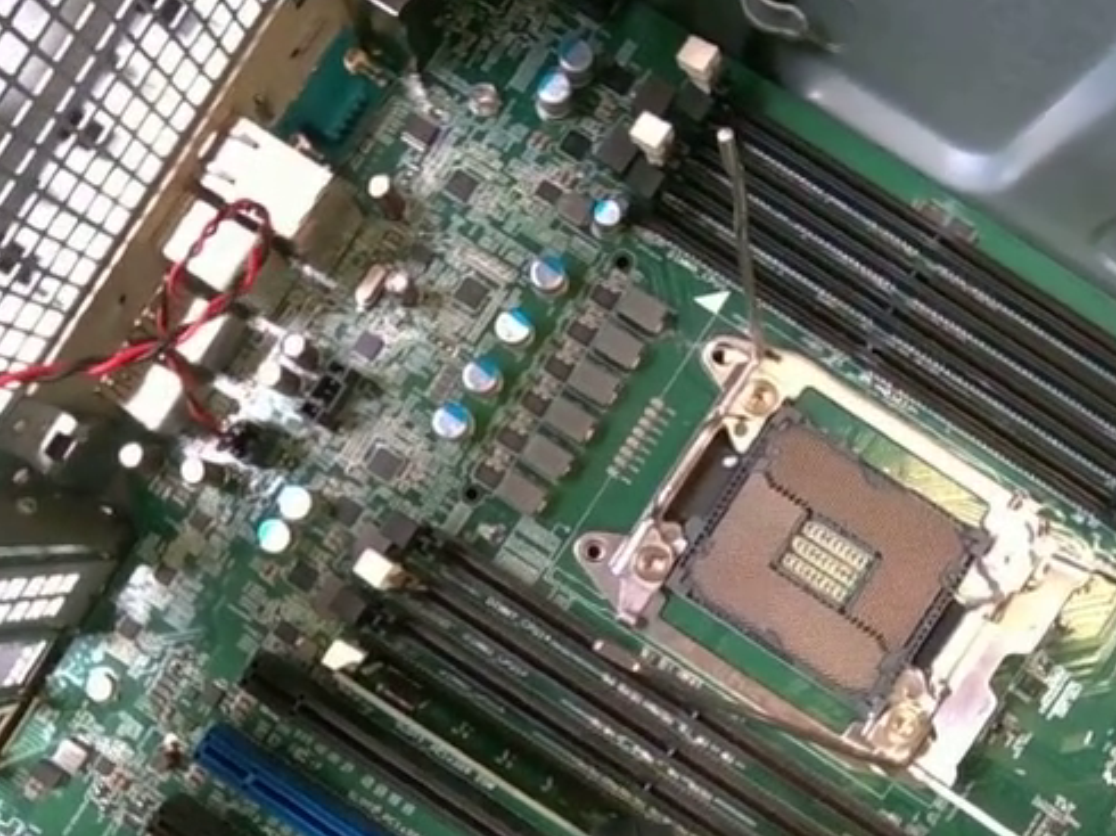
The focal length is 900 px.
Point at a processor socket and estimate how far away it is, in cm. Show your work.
Pixel: (832, 563)
Endpoints: (725, 495), (933, 627)
Size in the image = √((933 - 725)² + (627 - 495)²) = 246 px
Actual size ≈ 5.8 cm
Depth = focal length × actual size / size in the image = 900 × 5.8 / 246 = 21.2 cm
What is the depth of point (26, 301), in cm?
16.8
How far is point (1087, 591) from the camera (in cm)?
21.0
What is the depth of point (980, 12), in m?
0.165
